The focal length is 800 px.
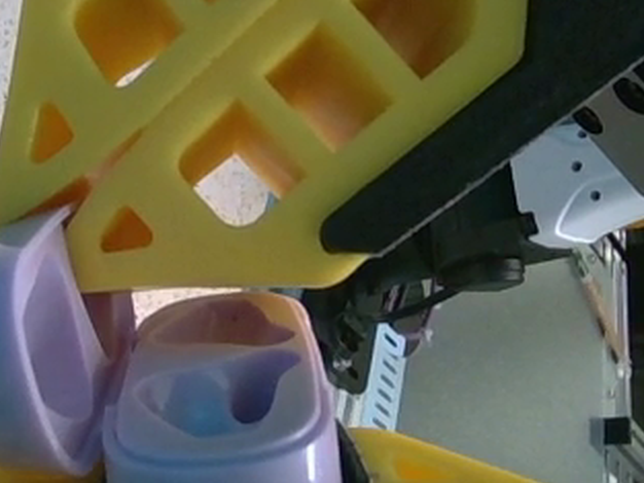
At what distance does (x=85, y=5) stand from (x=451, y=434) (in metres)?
0.606

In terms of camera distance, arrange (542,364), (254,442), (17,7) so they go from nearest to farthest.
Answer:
(254,442) → (17,7) → (542,364)

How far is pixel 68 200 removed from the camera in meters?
0.084

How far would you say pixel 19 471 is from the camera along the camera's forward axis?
0.071m

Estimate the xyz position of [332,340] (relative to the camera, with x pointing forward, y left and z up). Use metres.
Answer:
(0.529, -0.005, -0.063)

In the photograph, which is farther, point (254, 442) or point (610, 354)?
point (610, 354)

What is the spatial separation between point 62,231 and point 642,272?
141.21 inches

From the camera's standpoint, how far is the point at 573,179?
43.8 centimetres

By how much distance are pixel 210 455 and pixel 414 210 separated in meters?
0.029

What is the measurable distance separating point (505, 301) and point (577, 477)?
190 millimetres

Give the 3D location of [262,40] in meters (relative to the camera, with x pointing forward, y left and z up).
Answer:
(0.076, 0.006, 0.020)

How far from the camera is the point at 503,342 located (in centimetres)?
75.5

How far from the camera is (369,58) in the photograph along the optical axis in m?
0.075

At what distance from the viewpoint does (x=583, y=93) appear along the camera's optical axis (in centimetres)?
7.2

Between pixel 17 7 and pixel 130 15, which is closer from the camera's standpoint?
pixel 130 15

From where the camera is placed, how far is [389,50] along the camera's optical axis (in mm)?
75

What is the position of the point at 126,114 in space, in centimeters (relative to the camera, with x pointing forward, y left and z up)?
(7.9, 2.0, 1.3)

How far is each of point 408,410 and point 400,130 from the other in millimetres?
548

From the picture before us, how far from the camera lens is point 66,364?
76 millimetres

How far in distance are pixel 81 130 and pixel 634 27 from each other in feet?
0.174

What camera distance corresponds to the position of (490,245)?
1.548 feet

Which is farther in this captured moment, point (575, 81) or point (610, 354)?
point (610, 354)

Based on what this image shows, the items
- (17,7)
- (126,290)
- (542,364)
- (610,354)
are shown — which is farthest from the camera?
(610,354)
